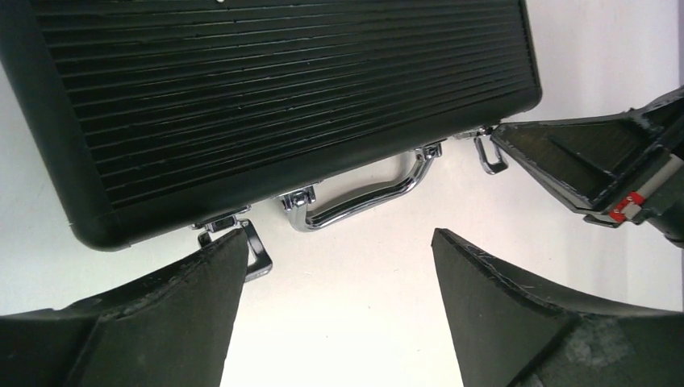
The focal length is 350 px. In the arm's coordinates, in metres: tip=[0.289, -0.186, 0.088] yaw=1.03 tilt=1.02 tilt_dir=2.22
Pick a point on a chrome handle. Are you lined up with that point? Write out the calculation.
Chrome handle: at (364, 197)
Spot straight below the gripper: (274, 226)
Offset right in the picture ≈ 0.065 m
Offset up in the picture ≈ 0.019 m
Picture right, in the arm's axes = (cos(yaw), sin(yaw)) = (cos(1.03), sin(1.03)) = (0.515, 0.857)
Picture up, in the arm's axes = (-sin(yaw), cos(yaw)) = (-0.857, 0.515)
Move = offset right · picture right + offset up · picture up = 0.065 · (0.515, 0.857) + 0.019 · (-0.857, 0.515) = (0.017, 0.065) m
Goal = tip + move = (0.289, -0.186) + (0.017, 0.065) = (0.306, -0.121) m
Length of the move = √(0.017² + 0.065²) = 0.067 m
Lined up (within 0.02 m)? 0.067 ≥ 0.02, so no
